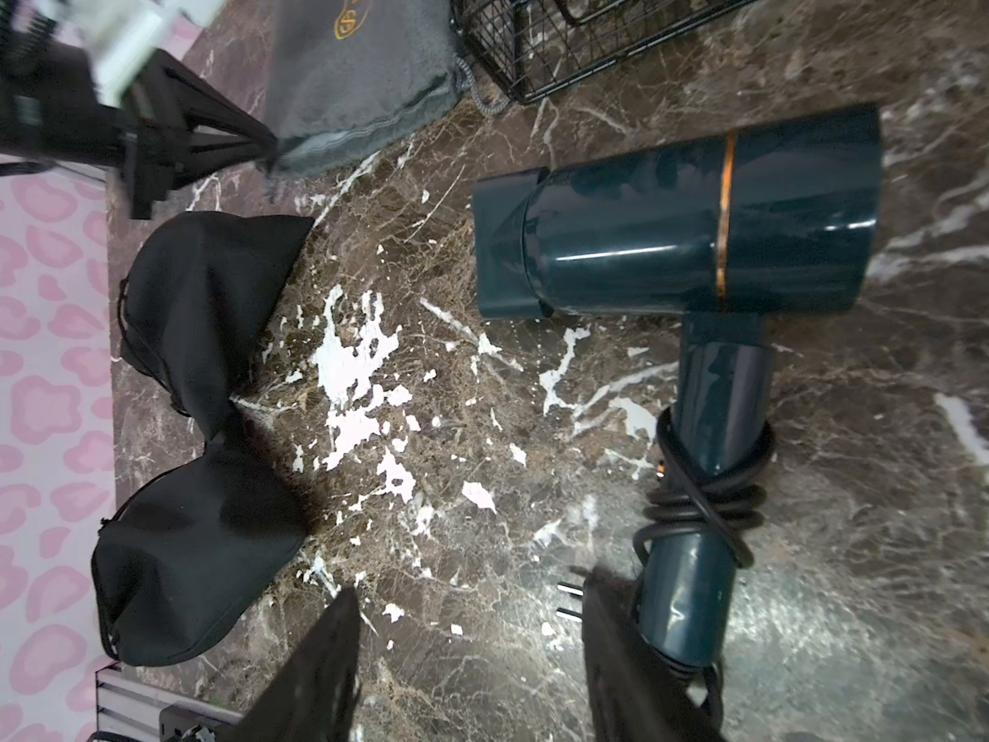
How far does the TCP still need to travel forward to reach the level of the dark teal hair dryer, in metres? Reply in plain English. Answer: Still 0.089 metres.
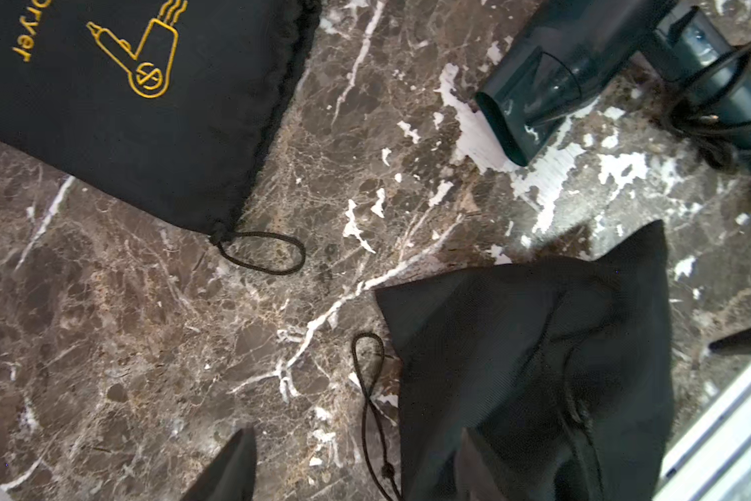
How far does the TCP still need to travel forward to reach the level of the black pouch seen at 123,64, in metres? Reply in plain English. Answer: Still 0.220 metres.
